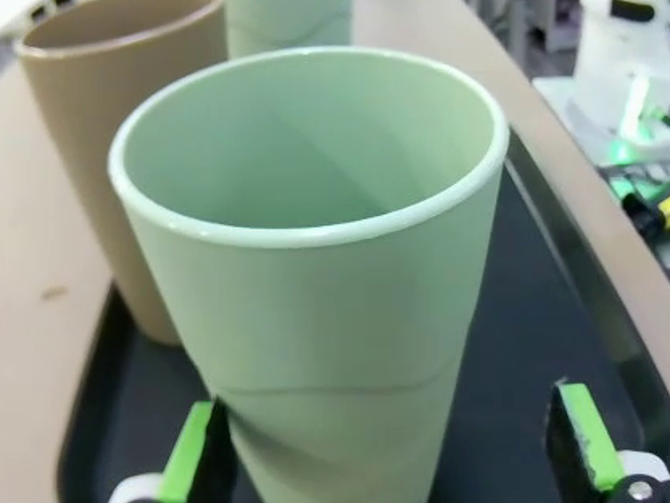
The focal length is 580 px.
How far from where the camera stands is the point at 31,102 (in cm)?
55.3

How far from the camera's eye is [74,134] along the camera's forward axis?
20.2 centimetres

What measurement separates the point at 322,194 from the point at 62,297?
0.220m

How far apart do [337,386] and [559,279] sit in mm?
221

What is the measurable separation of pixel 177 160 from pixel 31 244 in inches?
10.86

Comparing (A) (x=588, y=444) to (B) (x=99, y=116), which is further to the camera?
(B) (x=99, y=116)

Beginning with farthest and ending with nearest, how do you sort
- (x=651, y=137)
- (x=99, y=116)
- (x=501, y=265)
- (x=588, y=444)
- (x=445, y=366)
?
1. (x=651, y=137)
2. (x=501, y=265)
3. (x=99, y=116)
4. (x=445, y=366)
5. (x=588, y=444)

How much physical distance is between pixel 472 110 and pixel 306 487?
0.111m

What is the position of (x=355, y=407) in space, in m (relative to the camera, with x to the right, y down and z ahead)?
(0.004, 0.035, 0.128)

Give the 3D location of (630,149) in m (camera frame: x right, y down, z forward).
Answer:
(0.359, -0.120, 0.643)

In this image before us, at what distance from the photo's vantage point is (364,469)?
0.497 feet

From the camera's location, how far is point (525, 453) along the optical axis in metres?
0.228

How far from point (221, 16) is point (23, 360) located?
0.211 meters

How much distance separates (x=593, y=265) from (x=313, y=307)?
0.788 feet

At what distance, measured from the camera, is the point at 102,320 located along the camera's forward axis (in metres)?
0.286

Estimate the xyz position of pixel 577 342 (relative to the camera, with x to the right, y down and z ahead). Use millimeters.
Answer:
(119, 46, 270)

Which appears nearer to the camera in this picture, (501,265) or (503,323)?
(503,323)

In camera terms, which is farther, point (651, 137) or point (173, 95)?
point (651, 137)

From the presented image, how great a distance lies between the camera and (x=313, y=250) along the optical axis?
95 mm

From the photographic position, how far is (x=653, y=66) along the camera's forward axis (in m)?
0.617

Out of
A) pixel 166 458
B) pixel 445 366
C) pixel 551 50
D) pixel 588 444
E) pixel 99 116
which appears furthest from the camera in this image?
pixel 551 50

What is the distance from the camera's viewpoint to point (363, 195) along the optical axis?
0.578 feet

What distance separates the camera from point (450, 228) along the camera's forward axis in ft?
0.345
